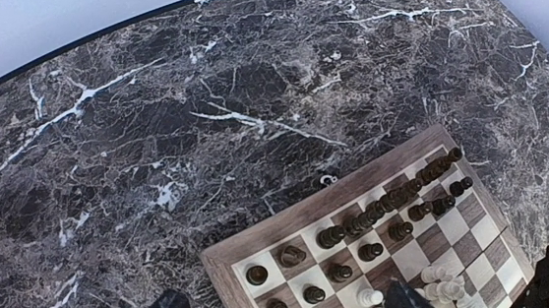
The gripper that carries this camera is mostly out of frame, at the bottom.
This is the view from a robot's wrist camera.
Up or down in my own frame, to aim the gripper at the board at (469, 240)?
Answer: Move the gripper down.
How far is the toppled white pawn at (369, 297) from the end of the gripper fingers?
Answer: Estimated at 19.2 cm.
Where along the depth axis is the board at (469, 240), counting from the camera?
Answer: 29.1 cm, roughly.
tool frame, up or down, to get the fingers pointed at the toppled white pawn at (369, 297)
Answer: Move the gripper down.
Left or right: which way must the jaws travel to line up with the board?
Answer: Hmm, right.
